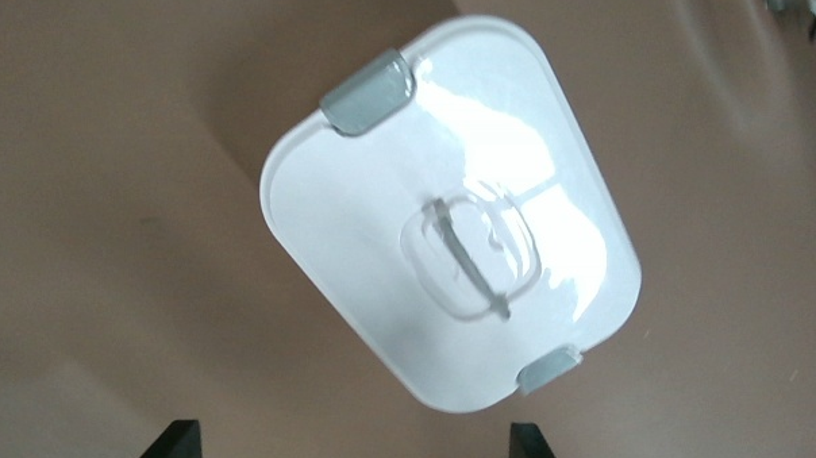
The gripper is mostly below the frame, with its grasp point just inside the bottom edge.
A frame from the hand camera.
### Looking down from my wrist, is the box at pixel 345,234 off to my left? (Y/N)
Y

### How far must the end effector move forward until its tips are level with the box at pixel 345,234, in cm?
24.5cm

